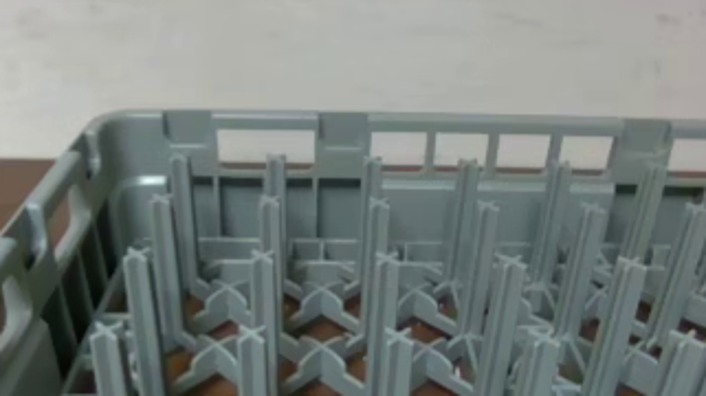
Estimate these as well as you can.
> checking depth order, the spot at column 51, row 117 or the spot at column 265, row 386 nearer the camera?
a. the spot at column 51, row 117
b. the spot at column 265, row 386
b
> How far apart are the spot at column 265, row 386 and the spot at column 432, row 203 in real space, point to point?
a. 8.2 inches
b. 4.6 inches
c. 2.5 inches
a
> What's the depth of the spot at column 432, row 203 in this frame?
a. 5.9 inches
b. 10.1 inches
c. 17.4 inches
c
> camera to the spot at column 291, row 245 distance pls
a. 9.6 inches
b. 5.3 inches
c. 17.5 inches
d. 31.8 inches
c
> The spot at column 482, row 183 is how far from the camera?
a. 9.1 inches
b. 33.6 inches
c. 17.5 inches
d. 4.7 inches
c
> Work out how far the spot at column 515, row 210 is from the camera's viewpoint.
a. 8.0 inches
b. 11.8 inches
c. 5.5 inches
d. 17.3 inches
d
